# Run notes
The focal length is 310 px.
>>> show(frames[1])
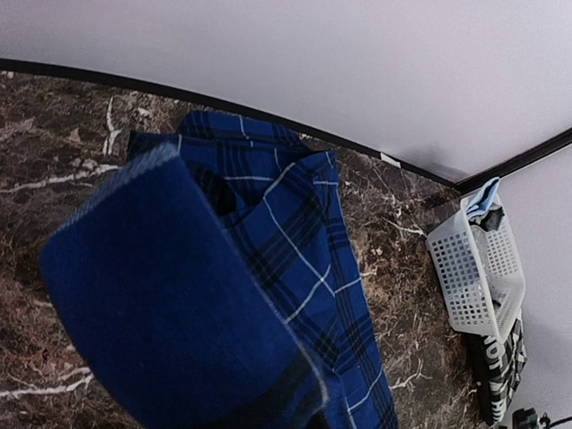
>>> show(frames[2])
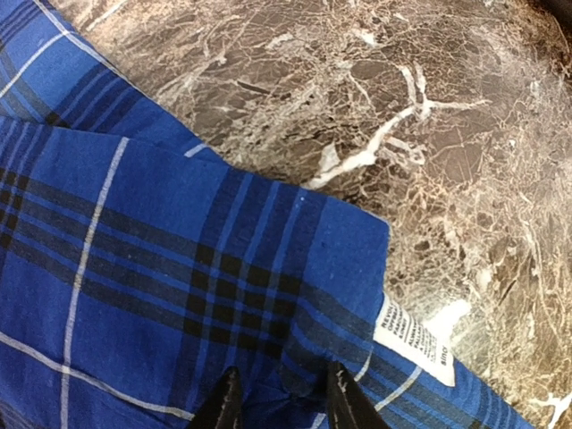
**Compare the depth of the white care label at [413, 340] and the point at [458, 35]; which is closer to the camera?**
I'd say the white care label at [413, 340].

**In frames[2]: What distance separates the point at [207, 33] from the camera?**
The point at [207, 33] sits about 5.5 in away.

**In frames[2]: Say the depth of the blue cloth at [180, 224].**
That's 4.1 in.

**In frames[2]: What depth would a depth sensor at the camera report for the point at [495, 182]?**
5.1 in from the camera.

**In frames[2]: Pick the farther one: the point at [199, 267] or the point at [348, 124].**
The point at [348, 124] lies farther out.

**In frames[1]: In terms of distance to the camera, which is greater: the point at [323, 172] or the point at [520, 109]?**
I think the point at [520, 109].

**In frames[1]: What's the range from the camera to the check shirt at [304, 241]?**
It's about 12.5 in away.

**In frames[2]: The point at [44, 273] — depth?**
The point at [44, 273] sits about 3.8 in away.

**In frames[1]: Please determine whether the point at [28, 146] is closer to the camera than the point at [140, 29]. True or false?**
True.

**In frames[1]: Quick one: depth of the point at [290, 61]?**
Its depth is about 13.3 in.

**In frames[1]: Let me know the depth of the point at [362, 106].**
It's about 17.2 in away.

